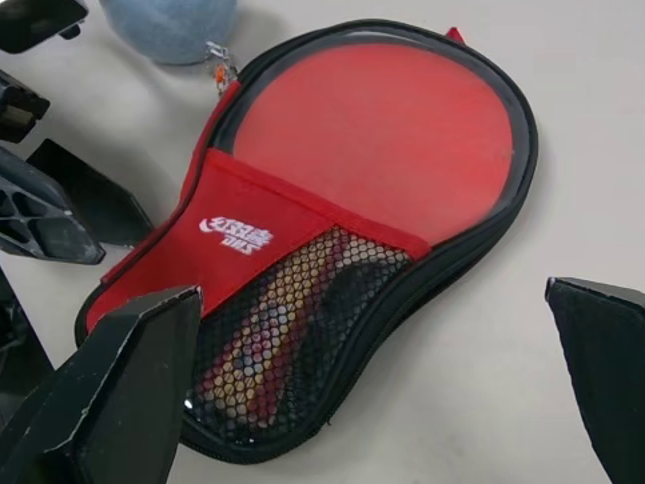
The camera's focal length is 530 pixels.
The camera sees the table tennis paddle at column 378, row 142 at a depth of 28.3 centimetres.
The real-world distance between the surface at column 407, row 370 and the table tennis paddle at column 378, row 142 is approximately 12.3 centimetres.
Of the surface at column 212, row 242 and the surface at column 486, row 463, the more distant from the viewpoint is the surface at column 212, row 242.
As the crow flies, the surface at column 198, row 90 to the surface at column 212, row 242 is 11.3 centimetres.
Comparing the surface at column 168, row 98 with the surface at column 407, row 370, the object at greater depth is the surface at column 168, row 98.
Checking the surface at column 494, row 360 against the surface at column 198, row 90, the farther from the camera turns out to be the surface at column 198, row 90.
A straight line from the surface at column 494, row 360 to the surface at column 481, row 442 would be 3.5 centimetres long.
